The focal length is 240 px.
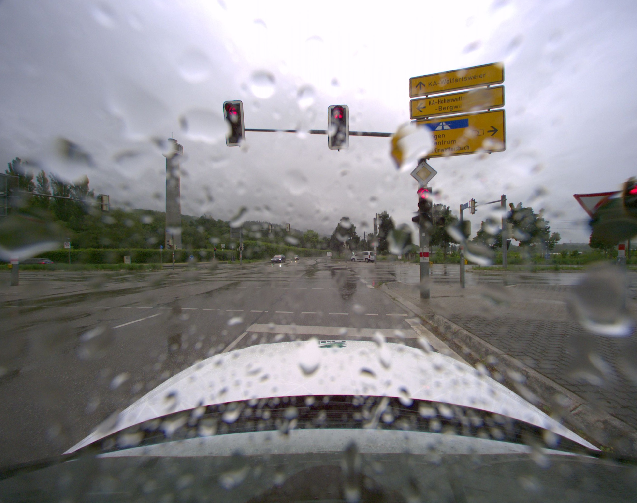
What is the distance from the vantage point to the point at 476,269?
17.6 meters

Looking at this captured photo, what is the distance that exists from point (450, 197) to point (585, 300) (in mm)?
4869

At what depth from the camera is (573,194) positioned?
262 inches

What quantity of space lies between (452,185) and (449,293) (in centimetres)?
351

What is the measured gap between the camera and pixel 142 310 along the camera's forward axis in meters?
6.55

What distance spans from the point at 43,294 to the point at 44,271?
84.2 feet

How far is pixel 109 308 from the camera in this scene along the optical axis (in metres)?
7.07

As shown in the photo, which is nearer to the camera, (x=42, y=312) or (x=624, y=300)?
(x=42, y=312)

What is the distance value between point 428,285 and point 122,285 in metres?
15.3

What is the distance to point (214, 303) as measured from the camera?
7.34 meters

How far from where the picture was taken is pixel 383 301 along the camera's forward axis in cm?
744

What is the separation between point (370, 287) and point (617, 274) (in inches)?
653

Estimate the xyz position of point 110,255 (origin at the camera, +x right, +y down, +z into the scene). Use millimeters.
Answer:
(-36518, 880, 40922)

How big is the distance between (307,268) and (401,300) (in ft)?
53.6

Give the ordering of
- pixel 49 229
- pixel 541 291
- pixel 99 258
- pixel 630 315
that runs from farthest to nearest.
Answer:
pixel 49 229 → pixel 99 258 → pixel 541 291 → pixel 630 315

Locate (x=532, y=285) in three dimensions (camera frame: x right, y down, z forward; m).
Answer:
(8.45, 1.42, 9.62)

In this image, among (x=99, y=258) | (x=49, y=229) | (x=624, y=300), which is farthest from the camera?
(x=49, y=229)

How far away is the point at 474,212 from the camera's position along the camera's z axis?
2251 cm

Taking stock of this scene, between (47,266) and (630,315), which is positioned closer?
(630,315)

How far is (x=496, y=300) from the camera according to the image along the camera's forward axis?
7.03 meters

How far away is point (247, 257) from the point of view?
48.9 m

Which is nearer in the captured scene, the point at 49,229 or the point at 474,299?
the point at 474,299

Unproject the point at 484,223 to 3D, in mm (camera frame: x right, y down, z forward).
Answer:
(34812, -5594, 51550)
